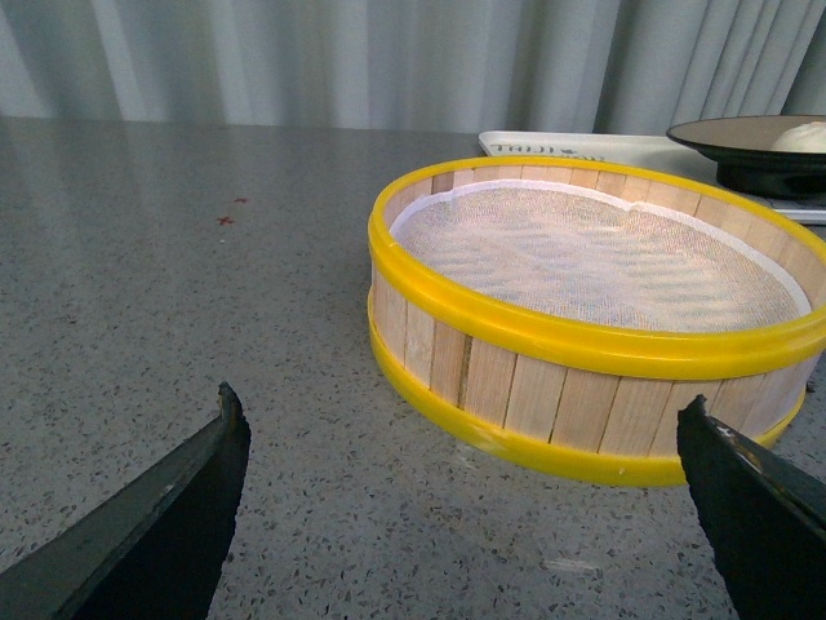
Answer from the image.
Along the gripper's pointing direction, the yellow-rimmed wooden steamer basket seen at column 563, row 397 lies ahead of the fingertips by seven centimetres.
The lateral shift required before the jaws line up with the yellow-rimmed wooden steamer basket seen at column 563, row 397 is four centimetres right.
